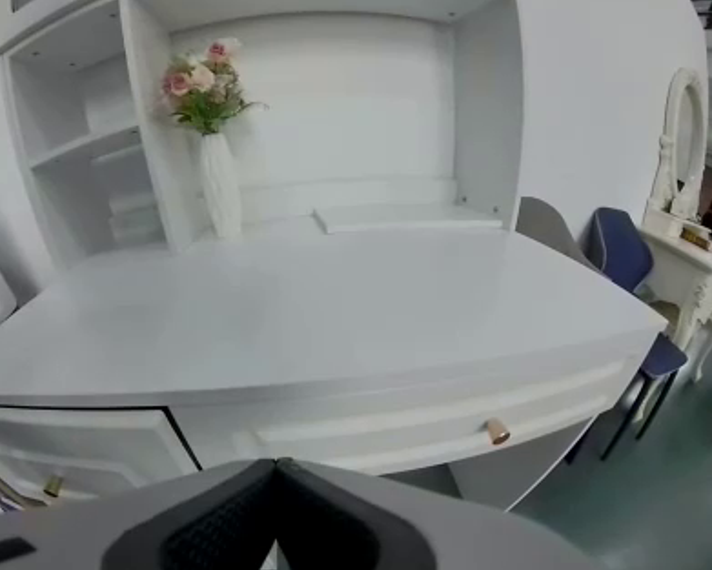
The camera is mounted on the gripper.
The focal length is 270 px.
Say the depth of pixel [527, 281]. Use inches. 14.7
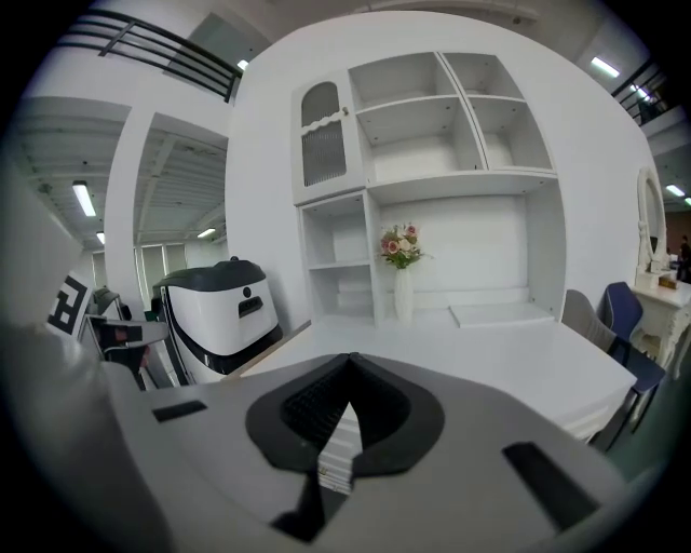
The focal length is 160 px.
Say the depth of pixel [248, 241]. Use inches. 44.2
